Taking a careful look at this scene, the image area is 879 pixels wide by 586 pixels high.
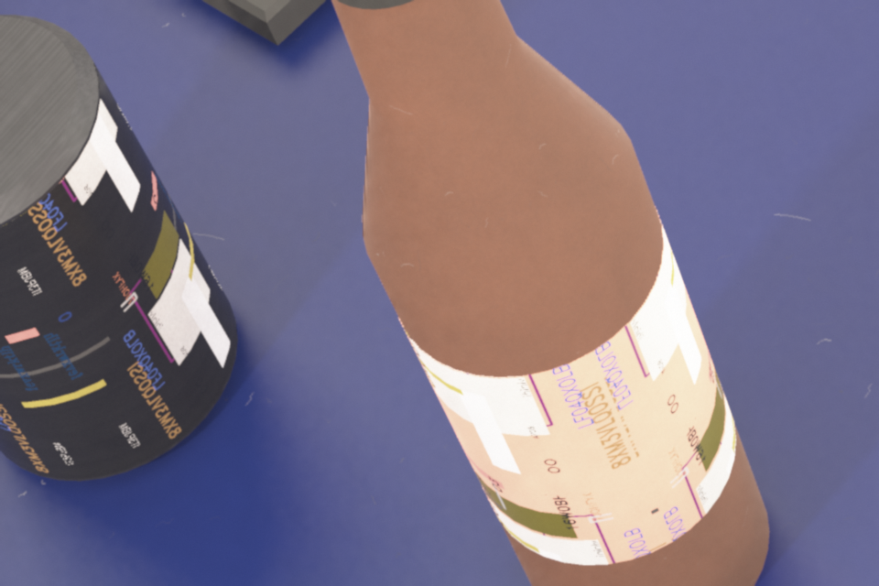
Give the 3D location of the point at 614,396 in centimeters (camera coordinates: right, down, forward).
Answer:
(3.7, 2.2, 63.1)

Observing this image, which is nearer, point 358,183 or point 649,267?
point 649,267

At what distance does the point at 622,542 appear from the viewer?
0.669 meters

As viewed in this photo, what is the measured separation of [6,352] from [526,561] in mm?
143

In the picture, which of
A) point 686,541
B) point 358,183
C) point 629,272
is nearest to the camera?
point 629,272

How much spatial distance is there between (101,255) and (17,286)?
0.074 feet

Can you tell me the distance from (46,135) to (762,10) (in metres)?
0.217

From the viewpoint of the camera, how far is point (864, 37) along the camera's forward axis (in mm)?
803

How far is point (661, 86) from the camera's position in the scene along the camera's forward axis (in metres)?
0.813

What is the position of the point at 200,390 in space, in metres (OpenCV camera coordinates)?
(-0.063, 0.026, 0.777)

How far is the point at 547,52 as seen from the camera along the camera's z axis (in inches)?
32.80

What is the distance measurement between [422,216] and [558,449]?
73 mm

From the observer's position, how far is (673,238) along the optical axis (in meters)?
0.780

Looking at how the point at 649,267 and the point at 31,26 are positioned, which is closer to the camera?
the point at 649,267

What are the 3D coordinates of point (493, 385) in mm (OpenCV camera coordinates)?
(11, 19, 623)

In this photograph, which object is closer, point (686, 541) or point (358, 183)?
point (686, 541)

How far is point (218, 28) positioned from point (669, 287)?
28.1cm

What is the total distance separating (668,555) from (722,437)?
0.030m

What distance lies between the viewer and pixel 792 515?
0.717 metres

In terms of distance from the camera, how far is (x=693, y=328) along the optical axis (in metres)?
0.651

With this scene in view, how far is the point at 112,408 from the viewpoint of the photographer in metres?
0.760

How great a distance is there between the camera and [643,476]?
2.143ft

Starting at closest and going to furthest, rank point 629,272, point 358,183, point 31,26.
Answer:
point 629,272, point 31,26, point 358,183
